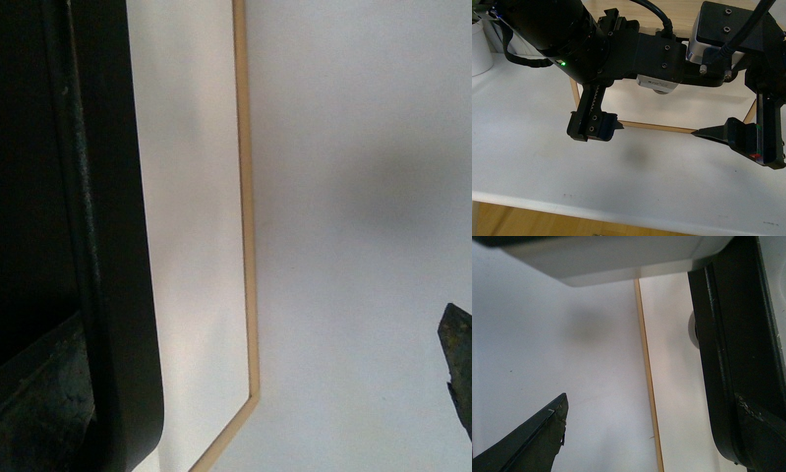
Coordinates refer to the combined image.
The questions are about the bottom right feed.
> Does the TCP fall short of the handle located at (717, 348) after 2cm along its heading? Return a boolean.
false
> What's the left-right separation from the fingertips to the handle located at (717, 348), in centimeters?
3.5 right
